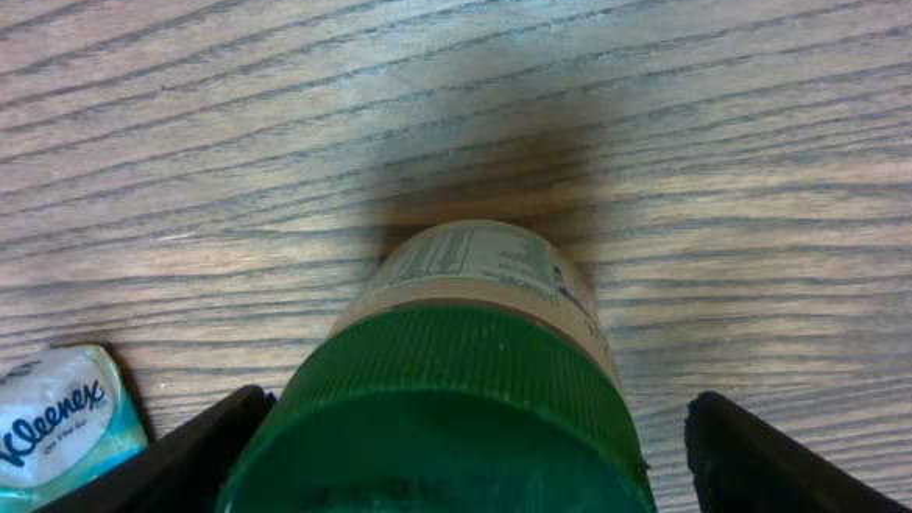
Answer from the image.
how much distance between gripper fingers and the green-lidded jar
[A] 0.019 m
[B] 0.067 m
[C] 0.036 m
C
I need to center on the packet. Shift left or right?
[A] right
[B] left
B
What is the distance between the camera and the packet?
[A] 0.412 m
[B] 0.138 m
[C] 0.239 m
B
